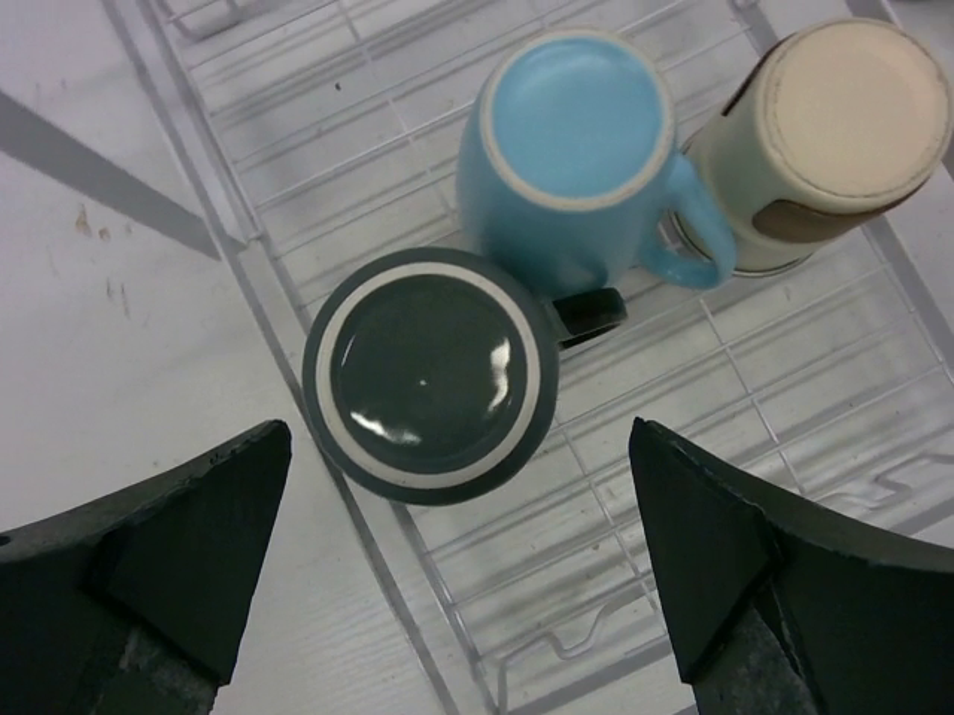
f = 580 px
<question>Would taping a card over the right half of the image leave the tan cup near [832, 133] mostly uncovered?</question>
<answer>no</answer>
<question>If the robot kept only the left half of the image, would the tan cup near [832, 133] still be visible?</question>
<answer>no</answer>
